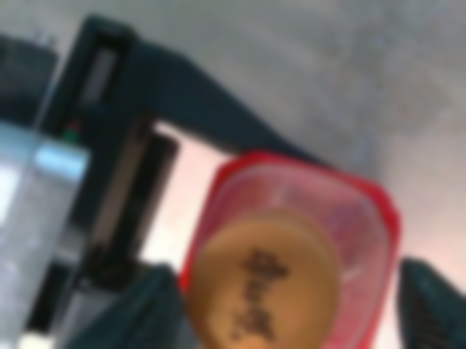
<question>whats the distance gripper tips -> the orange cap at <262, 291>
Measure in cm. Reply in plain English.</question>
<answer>The gap is 0.6 centimeters.</answer>
